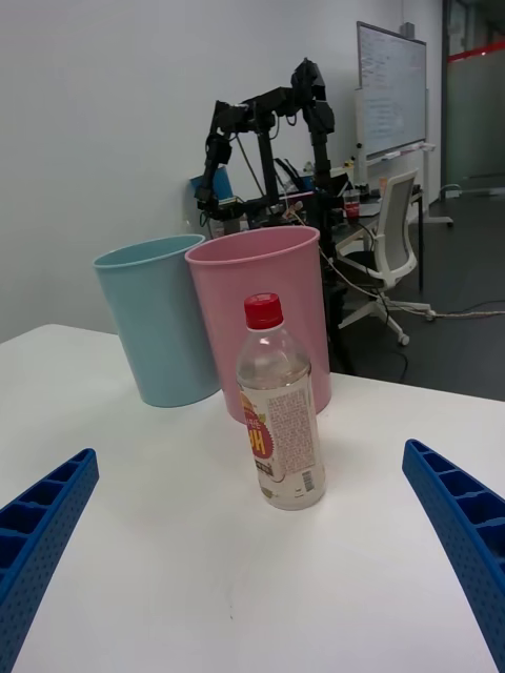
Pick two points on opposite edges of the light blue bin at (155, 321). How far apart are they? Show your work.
True size ≈ 26.5 cm
Edges: (147, 242), (178, 406)
Apparent size = √((178 - 147)² + (406 - 242)²) = 167 px
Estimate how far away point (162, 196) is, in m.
2.002
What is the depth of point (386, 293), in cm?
305.3
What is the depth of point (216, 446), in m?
0.510
